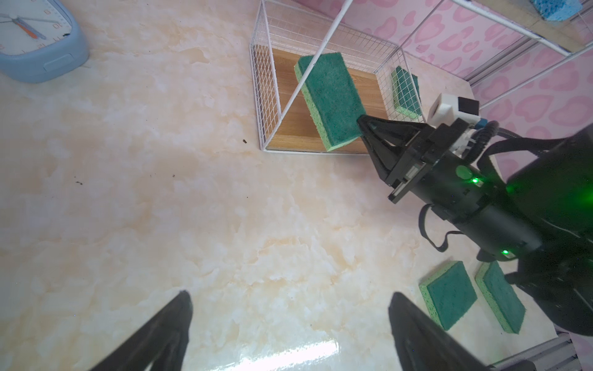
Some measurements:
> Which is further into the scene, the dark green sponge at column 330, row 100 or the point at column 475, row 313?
the point at column 475, row 313
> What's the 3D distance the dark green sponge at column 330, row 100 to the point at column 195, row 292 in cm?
approx. 28.6 cm
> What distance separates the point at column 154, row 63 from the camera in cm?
approx. 29.7 cm
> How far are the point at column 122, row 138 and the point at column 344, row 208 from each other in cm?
approx. 33.1 cm
